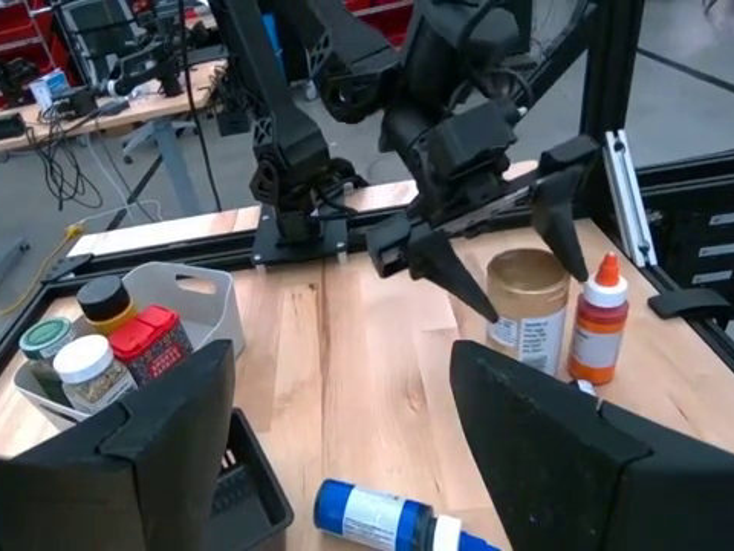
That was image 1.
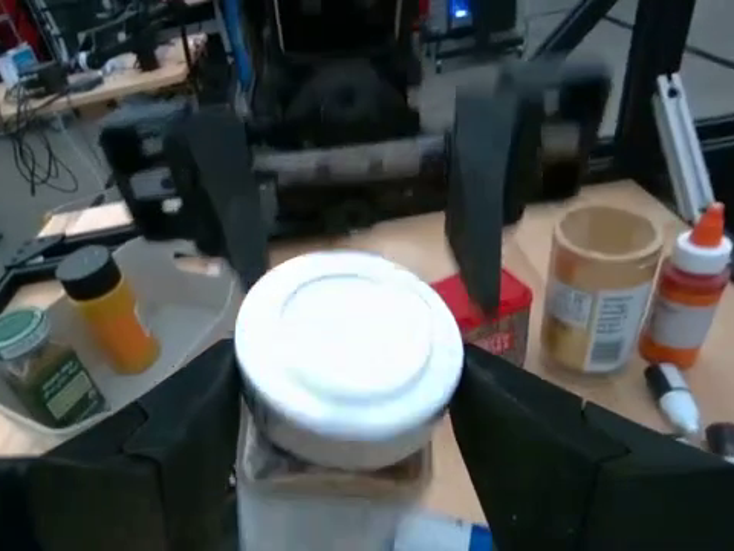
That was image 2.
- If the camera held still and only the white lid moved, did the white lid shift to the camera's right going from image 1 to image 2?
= yes
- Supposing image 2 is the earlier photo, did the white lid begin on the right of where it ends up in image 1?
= yes
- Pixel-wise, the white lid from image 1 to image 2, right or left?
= right
